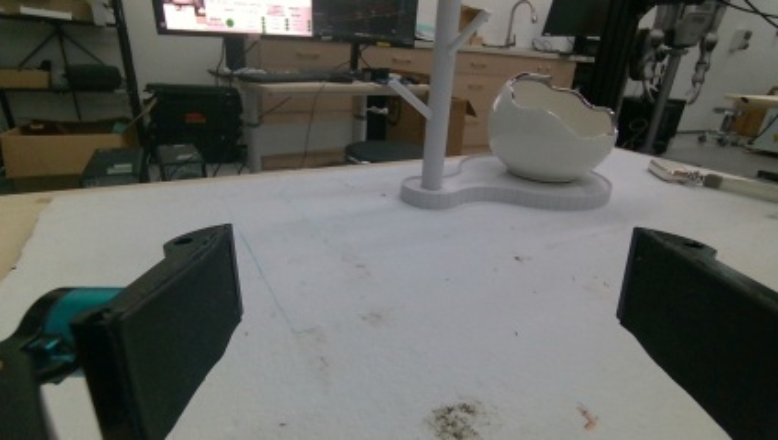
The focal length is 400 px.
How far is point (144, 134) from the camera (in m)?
2.479
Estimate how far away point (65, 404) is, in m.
0.150
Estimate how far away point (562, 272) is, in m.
0.278
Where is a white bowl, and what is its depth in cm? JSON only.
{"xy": [553, 132], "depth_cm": 38.6}
